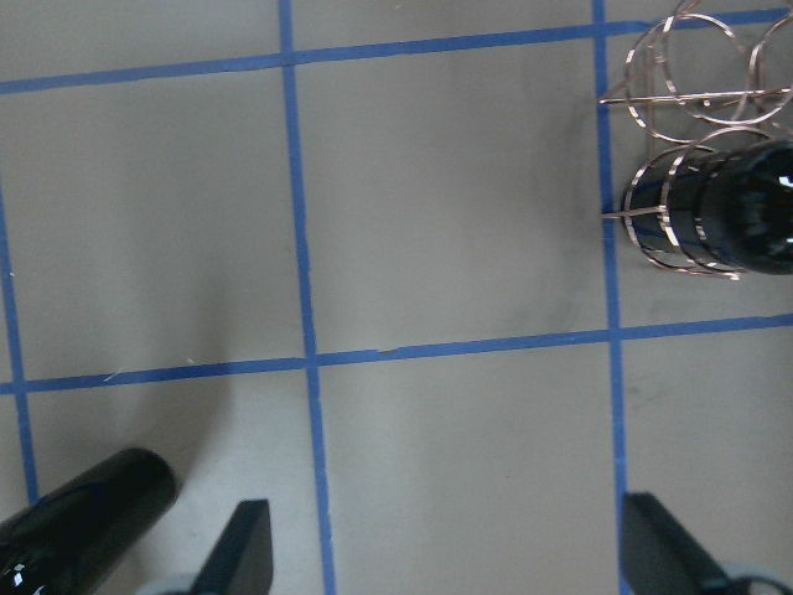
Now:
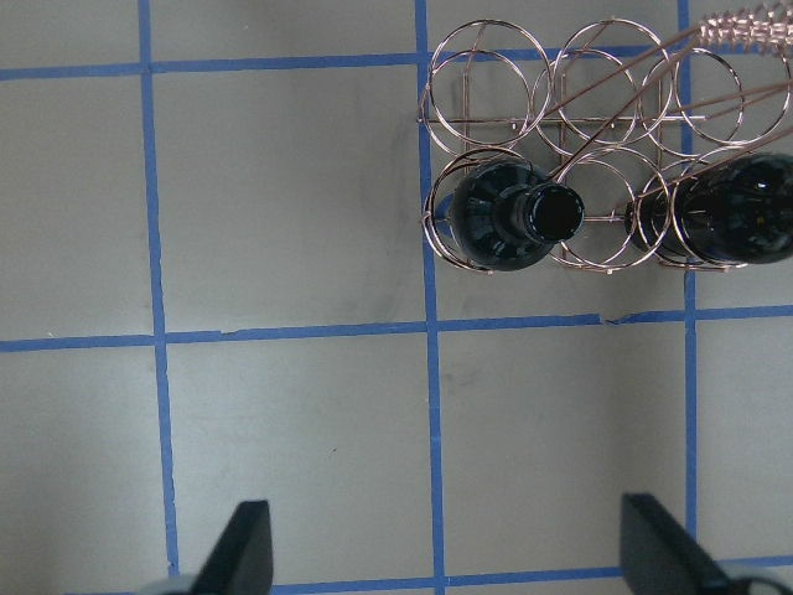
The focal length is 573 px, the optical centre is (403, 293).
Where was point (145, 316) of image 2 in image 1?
[294, 337]
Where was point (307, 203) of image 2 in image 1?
[471, 203]
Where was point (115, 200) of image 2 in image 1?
[257, 208]
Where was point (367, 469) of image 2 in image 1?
[545, 497]
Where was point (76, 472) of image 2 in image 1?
[223, 511]
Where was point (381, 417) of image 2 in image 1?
[559, 439]
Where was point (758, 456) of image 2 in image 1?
out of view
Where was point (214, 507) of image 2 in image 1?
[377, 544]
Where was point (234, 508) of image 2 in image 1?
[399, 545]
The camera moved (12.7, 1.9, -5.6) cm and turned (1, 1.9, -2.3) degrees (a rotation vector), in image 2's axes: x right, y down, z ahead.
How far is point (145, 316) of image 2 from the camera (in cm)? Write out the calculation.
In image 1: (294, 337)
Lens distortion: small
Without the rotation = (294, 337) rotated by (-1, -1.9, 2.3) degrees = (272, 343)
Disparity in x = 272 - 145 = 127 px
Pixels from centre = 272 - 403 = -131 px
Depth = (focal length * move right - pixels from centre * move ahead) / disparity = (573 * 12.7 - (-131) * (-5.6)) / 127 = (7277.1 - 733.6) / 127 = 6543.5 / 127 = 51.5 cm
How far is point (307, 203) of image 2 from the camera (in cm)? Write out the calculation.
In image 1: (471, 203)
Lens distortion: small
Without the rotation = (471, 203) rotated by (-1, -1.9, 2.3) degrees = (455, 216)
Disparity in x = 455 - 307 = 148 px
Pixels from centre = 455 - 403 = 52 px
Depth = (focal length * move right - pixels from centre * move ahead) / disparity = (573 * 12.7 - 52 * (-5.6)) / 148 = (7277.1 - (-291.2)) / 148 = 7568.3 / 148 = 51.1 cm
